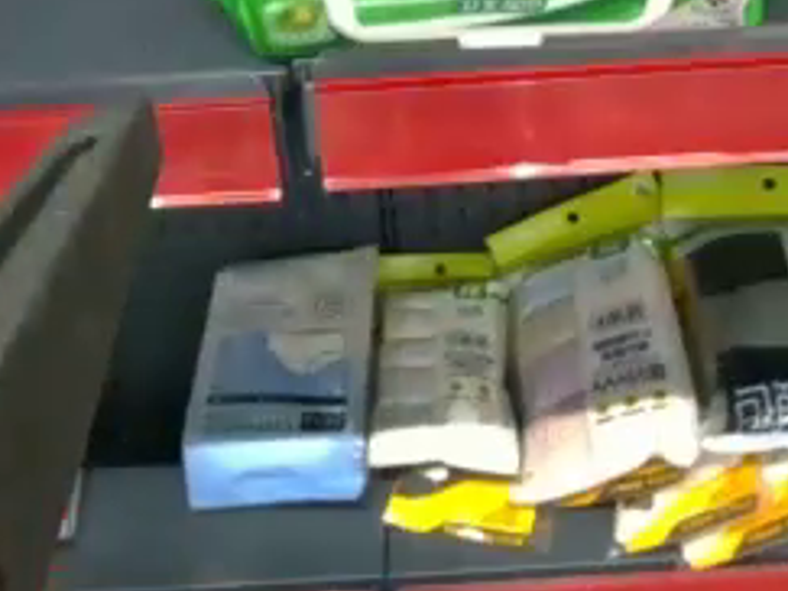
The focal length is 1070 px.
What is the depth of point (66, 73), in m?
0.391
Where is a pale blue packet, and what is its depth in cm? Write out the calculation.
Position in the image: (277, 401)
Edges: (271, 502), (285, 262)
Apparent size = √((285 − 271)² + (502 − 262)²) = 240 px
Real size ≈ 17.8 cm
Distance = focal length × real size / apparent size = 1070 × 17.8 / 240 = 79.4 cm
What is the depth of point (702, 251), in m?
0.727
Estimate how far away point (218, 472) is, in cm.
70.4
